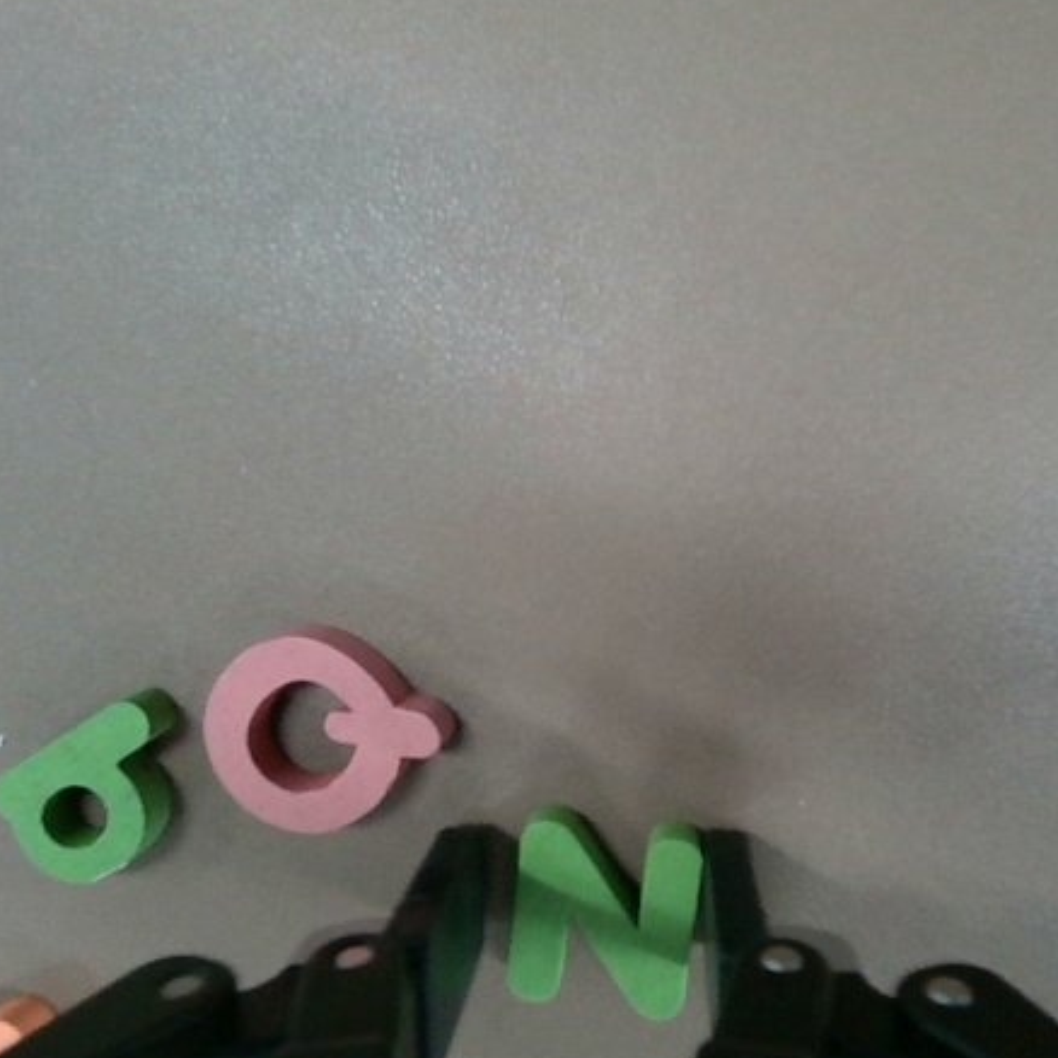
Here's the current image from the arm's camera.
Roughly how far is the small green foam letter at (97,759) from the pink letter at (392,723) in the actual scene?
[A] 7.7 cm [B] 5.1 cm [C] 3.4 cm
[B] 5.1 cm
Measure the width of the pink letter at (392,723) from the image.
[A] 3.4 cm [B] 5.3 cm
[A] 3.4 cm
Guess how far the small green foam letter at (97,759) is from the lens.
[A] 15.4 cm [B] 30.8 cm
[A] 15.4 cm
